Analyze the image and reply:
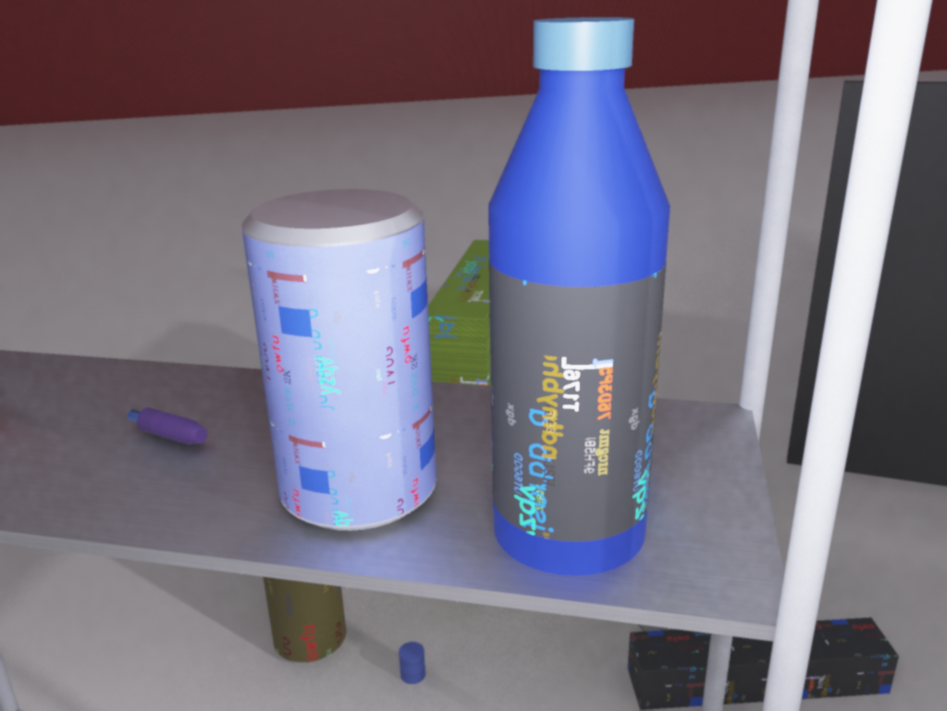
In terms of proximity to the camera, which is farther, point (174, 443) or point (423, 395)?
point (174, 443)

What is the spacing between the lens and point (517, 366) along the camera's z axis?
0.903ft

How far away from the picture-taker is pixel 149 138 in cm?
311.4

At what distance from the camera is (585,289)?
10.03 inches

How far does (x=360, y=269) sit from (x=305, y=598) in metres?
0.445

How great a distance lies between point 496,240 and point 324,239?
58 mm

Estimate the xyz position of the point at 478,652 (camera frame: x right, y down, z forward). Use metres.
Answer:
(0.004, 0.248, 0.697)

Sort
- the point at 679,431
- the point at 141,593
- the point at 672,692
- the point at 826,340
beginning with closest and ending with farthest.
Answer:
the point at 826,340 → the point at 679,431 → the point at 672,692 → the point at 141,593

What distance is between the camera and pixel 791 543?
25.9cm

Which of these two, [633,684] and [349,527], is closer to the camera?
[349,527]

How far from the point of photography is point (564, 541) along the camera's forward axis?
0.965ft

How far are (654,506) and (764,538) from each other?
0.143 ft

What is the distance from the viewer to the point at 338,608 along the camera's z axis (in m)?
0.686

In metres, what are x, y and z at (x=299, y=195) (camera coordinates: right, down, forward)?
(-0.068, -0.062, 0.322)

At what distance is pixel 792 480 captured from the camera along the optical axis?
3.018 ft

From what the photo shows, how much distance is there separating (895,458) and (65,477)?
2.317ft

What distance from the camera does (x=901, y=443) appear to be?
0.769 metres
